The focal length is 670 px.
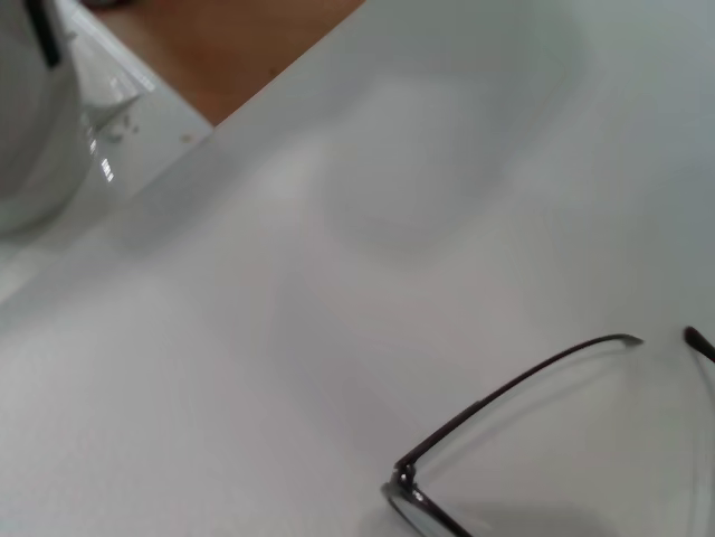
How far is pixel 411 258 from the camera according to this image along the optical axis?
32.6 centimetres

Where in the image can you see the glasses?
(508, 386)

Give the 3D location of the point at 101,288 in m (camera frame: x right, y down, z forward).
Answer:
(-0.120, 0.008, 0.311)

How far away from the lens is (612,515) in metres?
0.319

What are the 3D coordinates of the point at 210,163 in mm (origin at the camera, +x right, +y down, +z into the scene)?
(-76, -52, 334)

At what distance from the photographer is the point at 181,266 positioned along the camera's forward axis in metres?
0.321

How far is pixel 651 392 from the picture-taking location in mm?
337

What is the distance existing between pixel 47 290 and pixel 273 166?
119mm

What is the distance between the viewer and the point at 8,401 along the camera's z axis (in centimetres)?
29.3

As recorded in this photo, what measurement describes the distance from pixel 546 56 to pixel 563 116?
35 millimetres

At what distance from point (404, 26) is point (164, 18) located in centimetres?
12.5

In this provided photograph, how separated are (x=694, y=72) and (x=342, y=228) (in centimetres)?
22.1

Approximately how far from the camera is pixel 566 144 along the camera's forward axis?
0.351 metres

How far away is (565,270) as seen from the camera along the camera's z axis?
1.105 feet

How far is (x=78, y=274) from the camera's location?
309 millimetres
